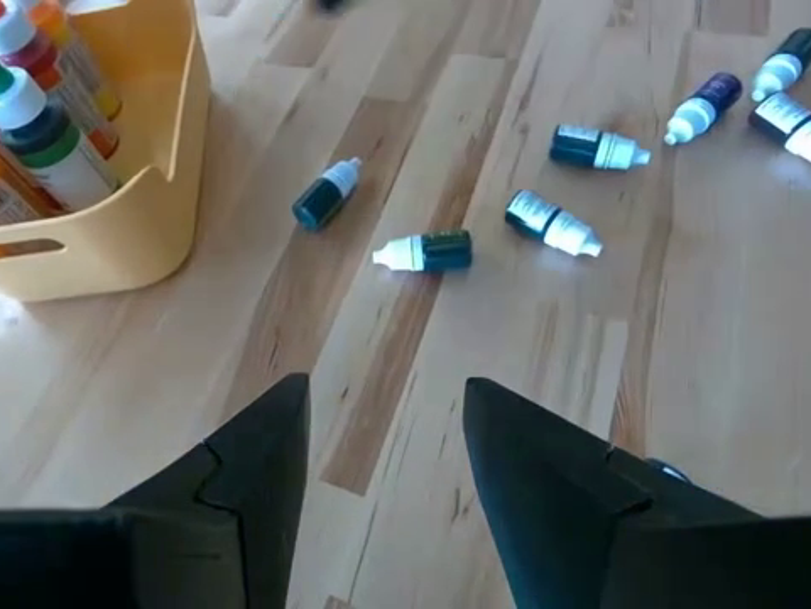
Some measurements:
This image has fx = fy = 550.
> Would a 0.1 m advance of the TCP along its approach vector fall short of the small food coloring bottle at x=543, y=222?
Yep.
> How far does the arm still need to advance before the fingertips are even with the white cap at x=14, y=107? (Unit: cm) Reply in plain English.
The white cap at x=14, y=107 lies ahead of the gripper tips, along the gripper axis, by 17.5 cm.
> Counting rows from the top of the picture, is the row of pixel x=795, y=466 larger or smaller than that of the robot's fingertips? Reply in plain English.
The row number is larger for pixel x=795, y=466.
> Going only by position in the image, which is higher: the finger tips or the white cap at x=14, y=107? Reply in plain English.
The white cap at x=14, y=107 is higher in the image.
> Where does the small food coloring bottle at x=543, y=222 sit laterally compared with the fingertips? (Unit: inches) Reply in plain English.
Laterally, the small food coloring bottle at x=543, y=222 lies away from the gripper tips by 3.4 in right.
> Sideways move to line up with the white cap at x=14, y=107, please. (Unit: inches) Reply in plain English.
To be in line with the white cap at x=14, y=107, the fingertips should slide 6.6 in left.
